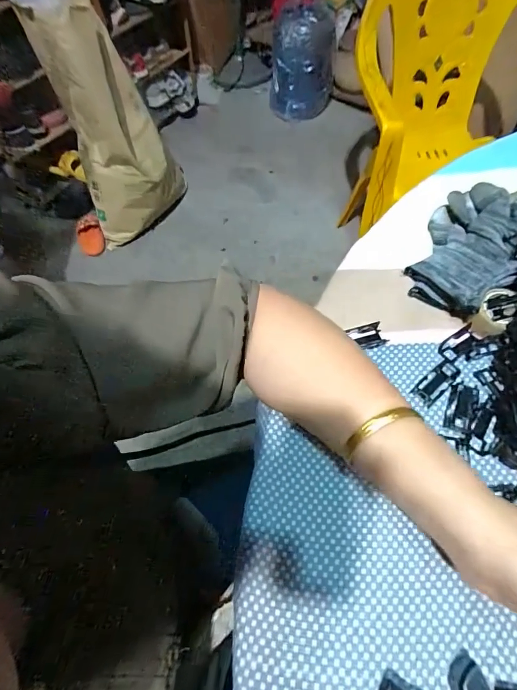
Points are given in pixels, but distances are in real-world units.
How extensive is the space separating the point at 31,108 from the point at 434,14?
1.433m

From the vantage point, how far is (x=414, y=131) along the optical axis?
1271mm

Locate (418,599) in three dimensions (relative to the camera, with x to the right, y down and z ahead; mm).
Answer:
(99, 157, 241)

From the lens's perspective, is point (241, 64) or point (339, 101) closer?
point (339, 101)

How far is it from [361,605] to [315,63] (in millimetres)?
2307

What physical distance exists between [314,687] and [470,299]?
11.31 inches

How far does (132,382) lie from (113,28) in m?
2.108

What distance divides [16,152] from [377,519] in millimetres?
1932

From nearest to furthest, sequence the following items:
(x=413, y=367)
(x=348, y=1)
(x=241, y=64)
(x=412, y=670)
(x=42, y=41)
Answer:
(x=412, y=670) → (x=413, y=367) → (x=42, y=41) → (x=348, y=1) → (x=241, y=64)

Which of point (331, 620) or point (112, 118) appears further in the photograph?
point (112, 118)

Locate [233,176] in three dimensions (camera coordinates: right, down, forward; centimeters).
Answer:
(-11.3, -77.9, 177.4)

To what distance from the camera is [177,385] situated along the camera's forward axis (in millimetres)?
260

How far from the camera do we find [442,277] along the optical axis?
343 millimetres

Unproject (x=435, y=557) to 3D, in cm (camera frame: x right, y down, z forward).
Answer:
(11.4, 13.7, 25.1)

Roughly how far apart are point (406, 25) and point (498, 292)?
3.804 ft

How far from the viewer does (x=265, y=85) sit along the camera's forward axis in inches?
87.84

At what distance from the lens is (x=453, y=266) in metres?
0.346

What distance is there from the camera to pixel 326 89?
6.588 ft

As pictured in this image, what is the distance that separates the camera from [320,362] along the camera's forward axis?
0.888ft

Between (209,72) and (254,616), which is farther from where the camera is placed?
(209,72)

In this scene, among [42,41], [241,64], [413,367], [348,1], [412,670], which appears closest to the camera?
[412,670]

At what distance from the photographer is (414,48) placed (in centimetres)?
110.9

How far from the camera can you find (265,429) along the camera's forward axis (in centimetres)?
30.3
